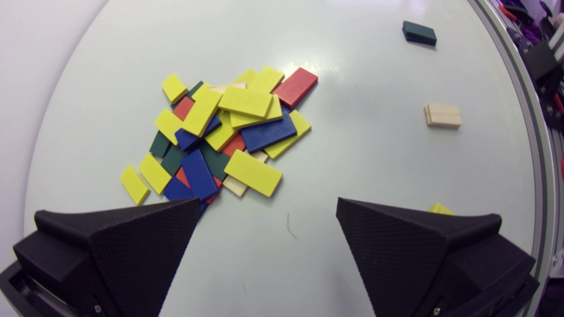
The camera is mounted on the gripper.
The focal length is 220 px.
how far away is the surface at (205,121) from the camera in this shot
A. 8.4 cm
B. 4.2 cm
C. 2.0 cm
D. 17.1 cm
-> D.
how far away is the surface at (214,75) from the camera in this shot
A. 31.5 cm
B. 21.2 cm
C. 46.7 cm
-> B.
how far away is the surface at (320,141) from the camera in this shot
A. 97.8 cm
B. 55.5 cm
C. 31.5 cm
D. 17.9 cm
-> D.
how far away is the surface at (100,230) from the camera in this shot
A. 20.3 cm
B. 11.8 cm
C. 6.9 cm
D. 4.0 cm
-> D.
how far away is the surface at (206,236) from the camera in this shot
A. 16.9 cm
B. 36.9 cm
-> A.
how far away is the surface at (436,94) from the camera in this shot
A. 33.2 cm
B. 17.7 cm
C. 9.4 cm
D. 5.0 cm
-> B.
